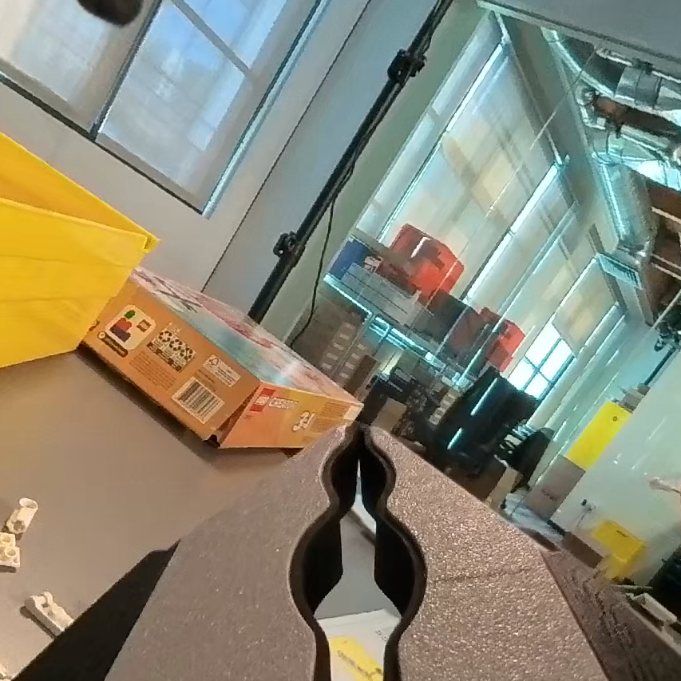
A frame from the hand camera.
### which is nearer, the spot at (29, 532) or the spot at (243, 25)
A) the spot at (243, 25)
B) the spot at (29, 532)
B) the spot at (29, 532)

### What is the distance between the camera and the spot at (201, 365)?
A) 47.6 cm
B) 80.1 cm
A) 47.6 cm

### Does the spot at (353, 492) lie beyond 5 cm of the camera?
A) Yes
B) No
A) Yes

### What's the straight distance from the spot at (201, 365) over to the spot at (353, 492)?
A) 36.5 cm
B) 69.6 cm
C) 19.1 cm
A) 36.5 cm

